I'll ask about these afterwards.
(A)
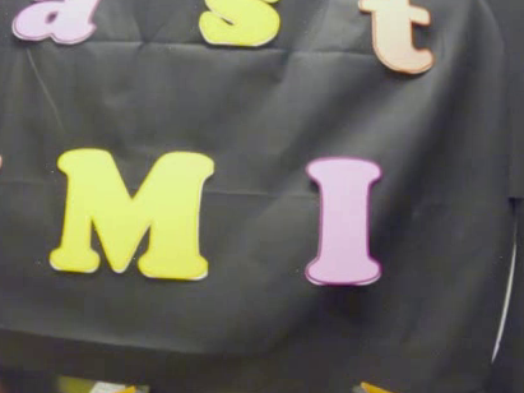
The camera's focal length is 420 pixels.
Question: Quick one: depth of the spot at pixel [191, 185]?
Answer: 859 millimetres

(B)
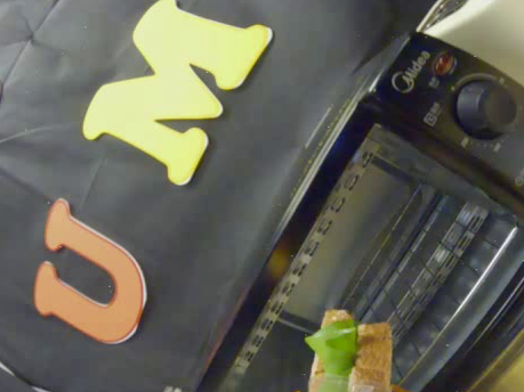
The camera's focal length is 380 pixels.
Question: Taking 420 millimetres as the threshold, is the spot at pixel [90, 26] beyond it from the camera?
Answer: Yep

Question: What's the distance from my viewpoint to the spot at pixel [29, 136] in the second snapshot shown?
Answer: 706 millimetres

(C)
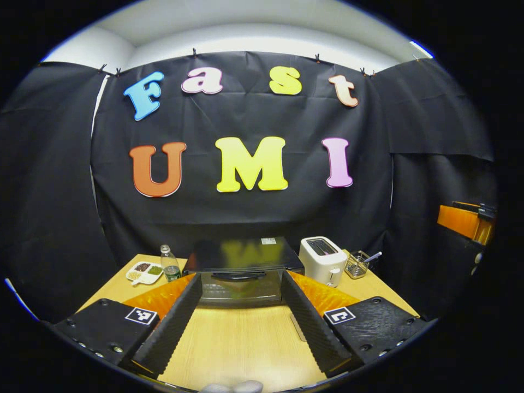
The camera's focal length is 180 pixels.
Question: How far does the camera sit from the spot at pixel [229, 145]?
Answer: 788 millimetres

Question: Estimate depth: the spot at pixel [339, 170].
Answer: 847 millimetres

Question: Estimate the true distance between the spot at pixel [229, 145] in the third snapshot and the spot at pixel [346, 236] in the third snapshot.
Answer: 851 millimetres

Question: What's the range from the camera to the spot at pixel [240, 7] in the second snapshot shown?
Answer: 597 millimetres

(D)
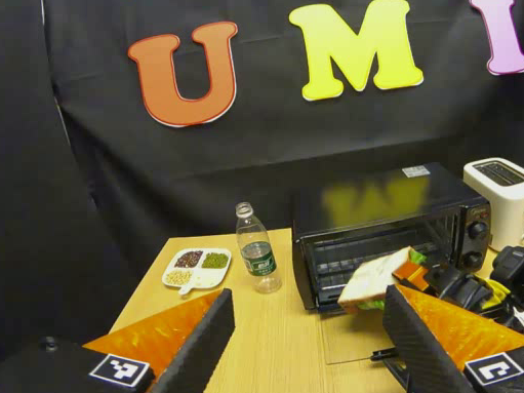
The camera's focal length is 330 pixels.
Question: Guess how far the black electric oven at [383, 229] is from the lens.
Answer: 473 millimetres

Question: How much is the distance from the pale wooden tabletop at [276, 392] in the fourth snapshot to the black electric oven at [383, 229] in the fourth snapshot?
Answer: 336 millimetres

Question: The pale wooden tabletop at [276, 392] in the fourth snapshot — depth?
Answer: 416 millimetres

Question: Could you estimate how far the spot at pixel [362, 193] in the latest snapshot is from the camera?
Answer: 581 millimetres

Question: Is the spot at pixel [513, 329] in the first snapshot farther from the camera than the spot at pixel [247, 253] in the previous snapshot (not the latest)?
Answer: Yep

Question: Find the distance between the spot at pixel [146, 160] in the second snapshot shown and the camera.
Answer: 679 millimetres

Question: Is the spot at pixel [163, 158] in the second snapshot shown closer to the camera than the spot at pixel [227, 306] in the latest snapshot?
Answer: Nope

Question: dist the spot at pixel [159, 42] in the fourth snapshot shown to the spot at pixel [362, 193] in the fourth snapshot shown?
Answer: 701 millimetres

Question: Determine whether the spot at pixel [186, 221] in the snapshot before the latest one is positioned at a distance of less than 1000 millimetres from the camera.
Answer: Yep

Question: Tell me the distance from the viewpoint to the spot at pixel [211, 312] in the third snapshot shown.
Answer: 413 millimetres

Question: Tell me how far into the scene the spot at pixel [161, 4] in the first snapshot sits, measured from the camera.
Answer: 879 millimetres

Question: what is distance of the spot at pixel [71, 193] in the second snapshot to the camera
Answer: 712 millimetres

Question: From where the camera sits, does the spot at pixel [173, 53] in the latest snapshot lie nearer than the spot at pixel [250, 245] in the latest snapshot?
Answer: Nope

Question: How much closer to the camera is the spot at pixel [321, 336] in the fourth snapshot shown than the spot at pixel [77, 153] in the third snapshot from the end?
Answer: 186 millimetres

